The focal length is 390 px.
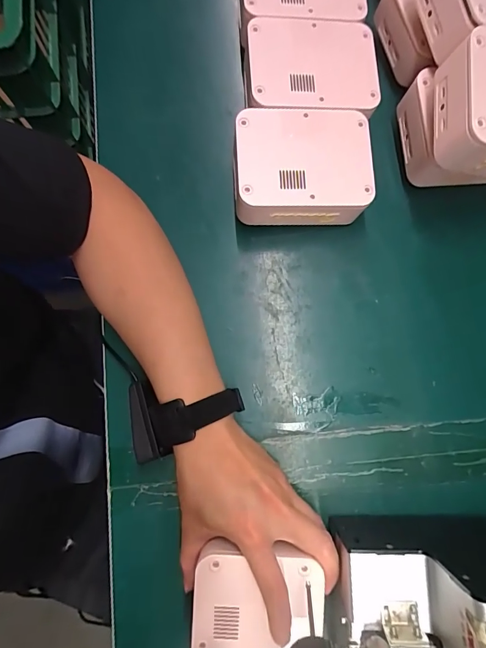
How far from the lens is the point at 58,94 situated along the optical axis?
459mm

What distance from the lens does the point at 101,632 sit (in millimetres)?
1123

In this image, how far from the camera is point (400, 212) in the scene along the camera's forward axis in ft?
1.318

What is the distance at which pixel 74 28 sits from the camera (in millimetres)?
641

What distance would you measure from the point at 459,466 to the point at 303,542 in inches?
6.69

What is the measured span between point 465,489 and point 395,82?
41.5 cm

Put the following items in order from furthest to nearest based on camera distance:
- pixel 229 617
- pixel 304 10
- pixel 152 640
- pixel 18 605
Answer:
pixel 18 605 → pixel 304 10 → pixel 152 640 → pixel 229 617

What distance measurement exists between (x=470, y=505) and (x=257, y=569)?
0.207 m

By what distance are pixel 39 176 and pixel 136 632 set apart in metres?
0.381

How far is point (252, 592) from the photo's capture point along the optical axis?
0.949 feet

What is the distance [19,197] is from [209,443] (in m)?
0.225

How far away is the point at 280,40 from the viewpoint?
0.393m

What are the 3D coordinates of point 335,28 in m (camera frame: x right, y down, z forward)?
(0.093, -0.297, 0.387)

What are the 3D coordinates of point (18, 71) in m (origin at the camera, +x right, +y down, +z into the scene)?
(-0.227, -0.255, 0.390)

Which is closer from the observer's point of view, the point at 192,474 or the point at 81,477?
the point at 192,474

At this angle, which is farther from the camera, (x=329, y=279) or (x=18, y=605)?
(x=18, y=605)

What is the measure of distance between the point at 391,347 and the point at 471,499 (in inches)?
5.96

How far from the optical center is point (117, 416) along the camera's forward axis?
0.372m

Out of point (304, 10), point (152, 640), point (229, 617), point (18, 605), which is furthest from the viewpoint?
point (18, 605)

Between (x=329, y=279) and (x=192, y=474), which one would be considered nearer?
(x=192, y=474)

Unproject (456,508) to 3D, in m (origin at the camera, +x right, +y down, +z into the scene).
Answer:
(0.192, 0.166, 0.346)

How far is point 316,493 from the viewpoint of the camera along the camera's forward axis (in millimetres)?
356

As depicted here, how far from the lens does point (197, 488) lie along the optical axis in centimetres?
29.7
